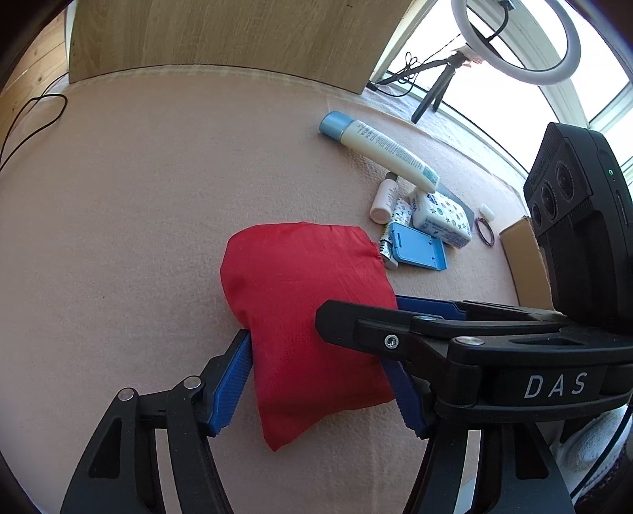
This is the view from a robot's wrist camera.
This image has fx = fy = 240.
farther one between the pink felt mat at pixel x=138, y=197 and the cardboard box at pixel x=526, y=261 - the cardboard box
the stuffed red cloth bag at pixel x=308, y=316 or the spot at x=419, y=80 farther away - the spot at x=419, y=80
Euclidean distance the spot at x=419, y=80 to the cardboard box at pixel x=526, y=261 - 0.491 m
